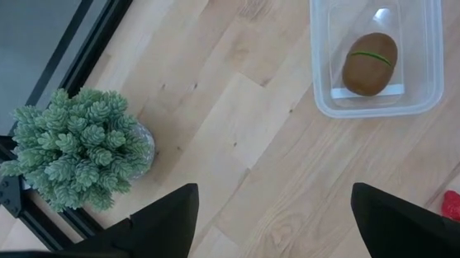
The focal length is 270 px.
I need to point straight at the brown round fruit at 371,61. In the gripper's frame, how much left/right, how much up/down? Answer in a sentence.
To line the gripper up with the brown round fruit at 371,61 in its own frame, it should move 11.1cm to the right and 4.9cm up.
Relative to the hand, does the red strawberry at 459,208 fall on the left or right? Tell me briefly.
Right for the red strawberry at 459,208.
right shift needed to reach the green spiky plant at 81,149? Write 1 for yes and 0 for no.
0
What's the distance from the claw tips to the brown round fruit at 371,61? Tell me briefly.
Roughly 22.8cm.
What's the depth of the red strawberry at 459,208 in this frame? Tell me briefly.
27.0cm, roughly.
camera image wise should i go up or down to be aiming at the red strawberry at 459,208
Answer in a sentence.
Shift down, then it points at the red strawberry at 459,208.
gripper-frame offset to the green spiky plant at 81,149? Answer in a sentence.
The TCP reaches the green spiky plant at 81,149 after a tool-frame translation of 19.0cm to the left, 3.8cm down and 16.4cm forward.
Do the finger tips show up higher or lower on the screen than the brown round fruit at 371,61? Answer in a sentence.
The finger tips are lower in the photo.
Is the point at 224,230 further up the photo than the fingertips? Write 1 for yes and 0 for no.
0.
